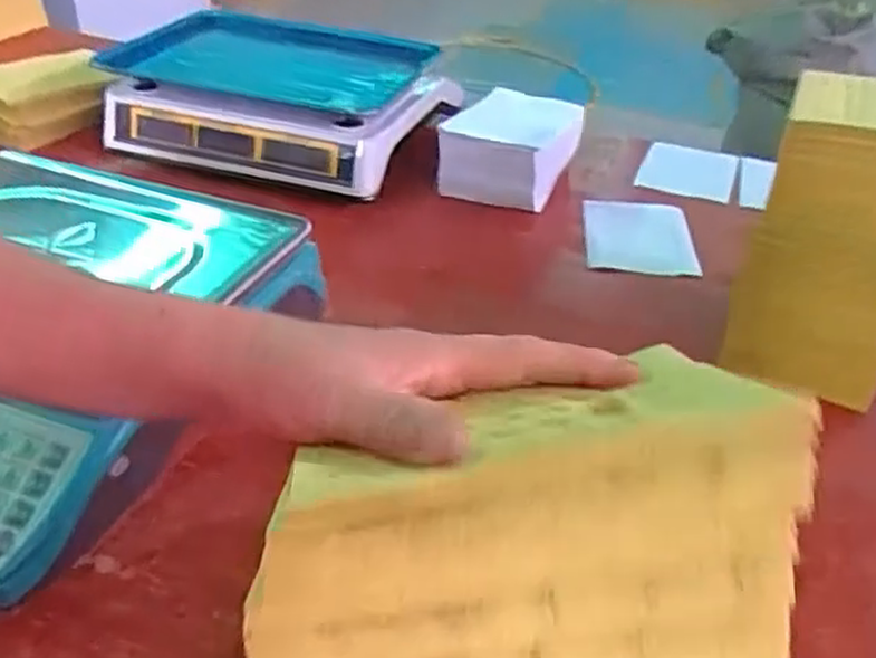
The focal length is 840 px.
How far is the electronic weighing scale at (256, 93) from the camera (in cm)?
96.3
